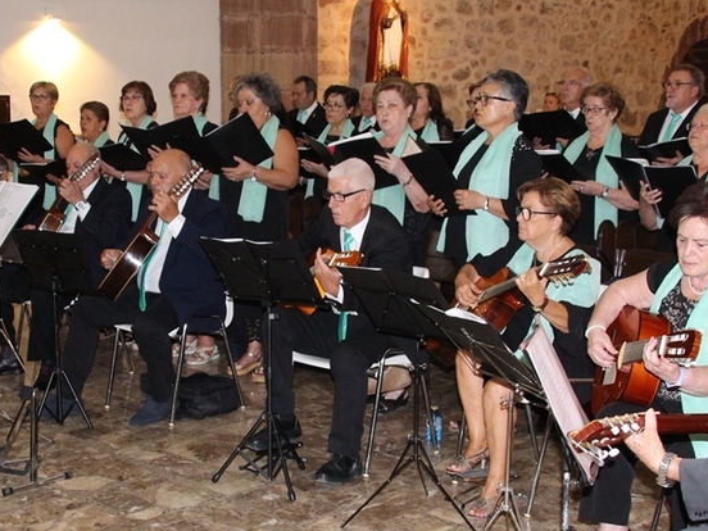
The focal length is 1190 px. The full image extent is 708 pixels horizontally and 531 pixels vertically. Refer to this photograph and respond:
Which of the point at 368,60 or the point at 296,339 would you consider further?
the point at 368,60

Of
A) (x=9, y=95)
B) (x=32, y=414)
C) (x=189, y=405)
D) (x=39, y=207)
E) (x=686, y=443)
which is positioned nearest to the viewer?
(x=686, y=443)

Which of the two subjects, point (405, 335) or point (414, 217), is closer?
point (405, 335)

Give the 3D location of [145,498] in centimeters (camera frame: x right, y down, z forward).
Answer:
(-94, 104, 531)

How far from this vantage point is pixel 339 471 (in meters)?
5.51

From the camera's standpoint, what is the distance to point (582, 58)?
15.9 metres

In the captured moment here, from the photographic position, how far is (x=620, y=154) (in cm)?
723

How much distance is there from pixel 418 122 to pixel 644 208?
256 centimetres

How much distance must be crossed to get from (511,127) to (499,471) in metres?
1.75

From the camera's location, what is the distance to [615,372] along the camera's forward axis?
13.6 feet

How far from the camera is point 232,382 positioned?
6677mm

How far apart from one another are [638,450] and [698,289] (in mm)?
1168

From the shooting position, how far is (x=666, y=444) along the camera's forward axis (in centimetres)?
438

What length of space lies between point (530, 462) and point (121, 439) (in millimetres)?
2115

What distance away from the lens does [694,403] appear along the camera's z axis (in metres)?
4.03

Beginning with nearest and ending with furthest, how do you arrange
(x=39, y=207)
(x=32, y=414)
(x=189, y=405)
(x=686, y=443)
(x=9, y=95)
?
(x=686, y=443), (x=32, y=414), (x=189, y=405), (x=39, y=207), (x=9, y=95)

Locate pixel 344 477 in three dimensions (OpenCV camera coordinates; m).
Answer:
(-0.04, 0.98, 5.49)

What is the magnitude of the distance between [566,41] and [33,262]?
10936 mm

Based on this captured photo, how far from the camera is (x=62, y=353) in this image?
6.89m

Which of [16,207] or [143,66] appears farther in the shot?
[143,66]

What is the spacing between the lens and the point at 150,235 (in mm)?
6496

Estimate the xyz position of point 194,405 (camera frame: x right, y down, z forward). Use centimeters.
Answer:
(-88, 78, 656)

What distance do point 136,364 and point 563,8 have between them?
9551 millimetres
